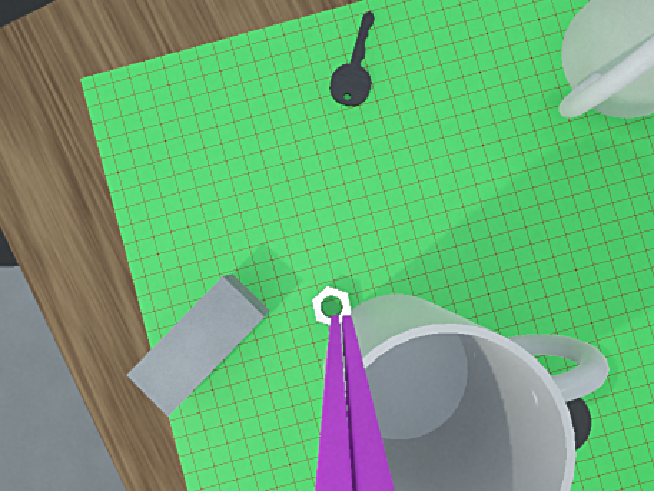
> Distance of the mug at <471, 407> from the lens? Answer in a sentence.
Relative to the camera, the mug at <471, 407> sits at a depth of 0.253 m.
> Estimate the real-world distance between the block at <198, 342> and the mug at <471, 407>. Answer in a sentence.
The actual distance between the block at <198, 342> and the mug at <471, 407> is close to 0.146 m.
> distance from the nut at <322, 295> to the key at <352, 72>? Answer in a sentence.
Measured in 3D, the distance from the nut at <322, 295> to the key at <352, 72> is 0.129 m.
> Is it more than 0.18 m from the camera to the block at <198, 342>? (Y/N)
Y
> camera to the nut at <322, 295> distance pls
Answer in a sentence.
The camera sees the nut at <322, 295> at a depth of 0.263 m.
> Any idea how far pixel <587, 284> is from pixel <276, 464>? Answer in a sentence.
A string stretched from pixel <587, 284> to pixel <276, 464> would measure 0.204 m.
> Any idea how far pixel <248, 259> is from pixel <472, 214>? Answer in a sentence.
distance from pixel <248, 259> to pixel <472, 214> is roughly 0.132 m
